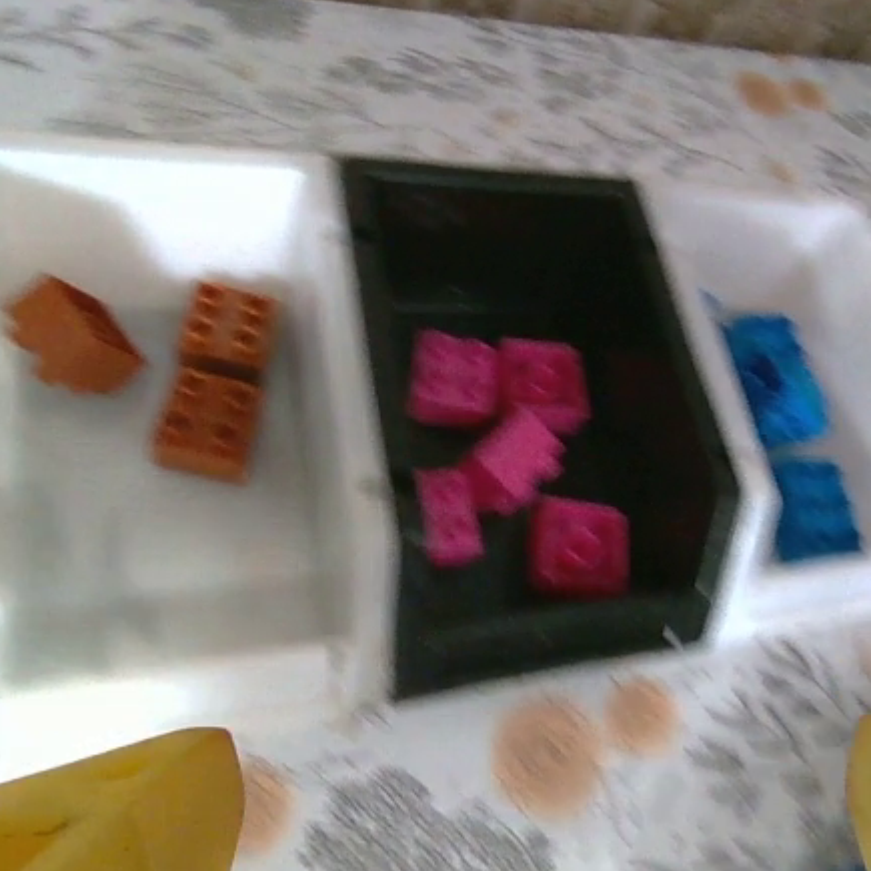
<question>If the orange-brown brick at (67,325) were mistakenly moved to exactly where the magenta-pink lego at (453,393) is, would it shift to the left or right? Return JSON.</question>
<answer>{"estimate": "right"}</answer>
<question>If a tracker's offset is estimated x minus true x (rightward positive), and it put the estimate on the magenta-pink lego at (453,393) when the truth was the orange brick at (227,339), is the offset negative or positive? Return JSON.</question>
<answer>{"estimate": "positive"}</answer>
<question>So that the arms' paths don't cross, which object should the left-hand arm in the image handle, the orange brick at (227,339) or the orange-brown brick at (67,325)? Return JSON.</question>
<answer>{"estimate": "the orange-brown brick"}</answer>
